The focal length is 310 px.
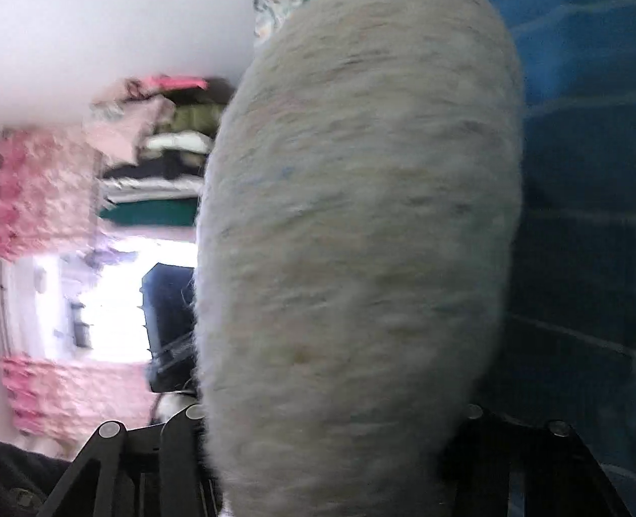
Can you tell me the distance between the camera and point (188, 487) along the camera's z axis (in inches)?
2.19

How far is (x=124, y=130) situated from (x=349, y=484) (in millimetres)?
2014

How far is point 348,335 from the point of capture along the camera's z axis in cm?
6.3

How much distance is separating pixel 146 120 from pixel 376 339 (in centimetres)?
196.1

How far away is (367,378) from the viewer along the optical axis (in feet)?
0.202

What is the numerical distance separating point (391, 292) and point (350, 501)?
0.172 feet

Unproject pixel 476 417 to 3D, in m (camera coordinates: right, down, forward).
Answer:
(0.049, 0.049, 0.079)

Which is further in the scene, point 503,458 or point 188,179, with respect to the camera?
point 188,179

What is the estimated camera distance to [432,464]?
0.214 ft

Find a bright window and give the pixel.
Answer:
[98, 301]

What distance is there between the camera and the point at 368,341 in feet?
0.206

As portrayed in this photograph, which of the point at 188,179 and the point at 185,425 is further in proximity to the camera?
the point at 188,179

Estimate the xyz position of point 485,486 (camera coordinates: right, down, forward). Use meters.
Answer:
(0.041, 0.056, 0.053)

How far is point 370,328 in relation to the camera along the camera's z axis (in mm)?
63

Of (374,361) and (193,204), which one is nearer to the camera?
(374,361)

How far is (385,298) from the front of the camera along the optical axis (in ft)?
0.208

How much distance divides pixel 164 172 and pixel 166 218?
314 mm

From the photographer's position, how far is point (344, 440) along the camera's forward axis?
0.060 m
